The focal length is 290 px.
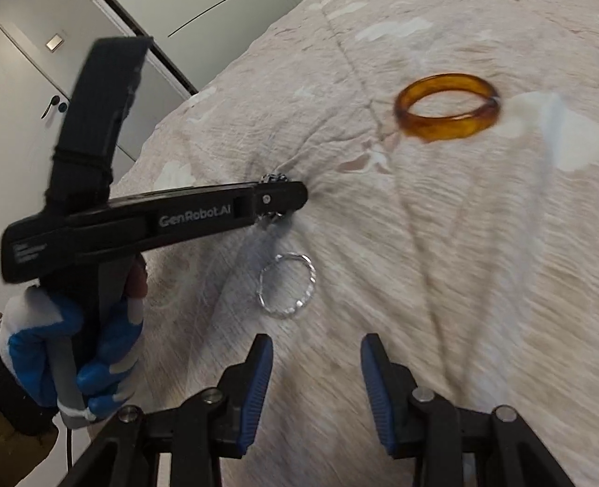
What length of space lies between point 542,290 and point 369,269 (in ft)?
0.258

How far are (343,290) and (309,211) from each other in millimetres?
56

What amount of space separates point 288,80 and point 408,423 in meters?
0.333

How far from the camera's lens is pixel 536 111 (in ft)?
0.375

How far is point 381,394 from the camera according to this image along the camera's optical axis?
7.8 centimetres

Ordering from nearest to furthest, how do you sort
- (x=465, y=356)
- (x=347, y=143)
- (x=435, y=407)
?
(x=435, y=407)
(x=465, y=356)
(x=347, y=143)

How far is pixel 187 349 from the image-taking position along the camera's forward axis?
0.175 metres

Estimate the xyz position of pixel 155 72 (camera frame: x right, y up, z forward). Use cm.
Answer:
(-51.1, 60.6, 78.3)

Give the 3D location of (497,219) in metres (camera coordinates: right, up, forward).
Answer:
(0.086, 0.012, 0.103)

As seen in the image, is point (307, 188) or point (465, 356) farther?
point (307, 188)

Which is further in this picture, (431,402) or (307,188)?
(307,188)

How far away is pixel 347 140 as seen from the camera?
17.9cm

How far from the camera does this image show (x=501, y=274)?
0.093 m

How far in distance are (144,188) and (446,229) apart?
15.10 inches

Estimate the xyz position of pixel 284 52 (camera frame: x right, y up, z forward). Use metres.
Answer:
(-0.028, 0.309, 0.390)

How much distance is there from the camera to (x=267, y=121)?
24.2 cm

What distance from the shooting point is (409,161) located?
0.481ft

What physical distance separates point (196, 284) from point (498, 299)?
0.610 ft

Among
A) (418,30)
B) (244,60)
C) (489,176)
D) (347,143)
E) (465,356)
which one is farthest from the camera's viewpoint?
(244,60)

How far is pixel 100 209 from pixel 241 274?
10.5cm

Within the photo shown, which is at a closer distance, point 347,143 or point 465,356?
point 465,356

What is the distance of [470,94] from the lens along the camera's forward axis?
15.1 centimetres

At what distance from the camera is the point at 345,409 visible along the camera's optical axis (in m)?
0.109
